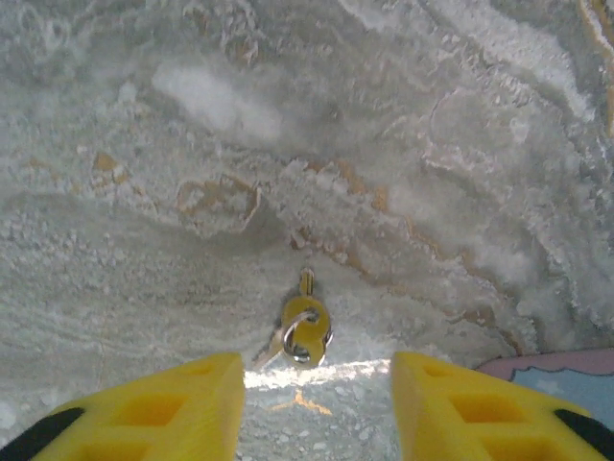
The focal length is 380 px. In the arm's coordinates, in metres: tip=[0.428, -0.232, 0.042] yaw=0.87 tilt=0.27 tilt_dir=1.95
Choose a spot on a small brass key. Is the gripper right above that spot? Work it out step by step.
Small brass key: pixel (305, 325)
Going straight down, the gripper lands at: (303, 330)
Offset right in the image ≈ 0.000 m
Offset up in the image ≈ 0.001 m
Image right, in the arm's axes = (cos(yaw), sin(yaw)) = (cos(0.87), sin(0.87)) = (0.645, 0.764)
Image up, in the arm's axes = (-sin(yaw), cos(yaw)) = (-0.764, 0.645)
Move = offset right × image right + offset up × image up = 0.000 × (0.645, 0.764) + 0.001 × (-0.764, 0.645) = (-0.001, 0.001) m
Goal = tip + move = (0.428, -0.232) + (-0.001, 0.001) = (0.427, -0.231) m
Distance to move = √((-0.001)² + 0.001²) = 0.001 m
Lined up (within 0.02 m)? 0.001 < 0.02, so yes
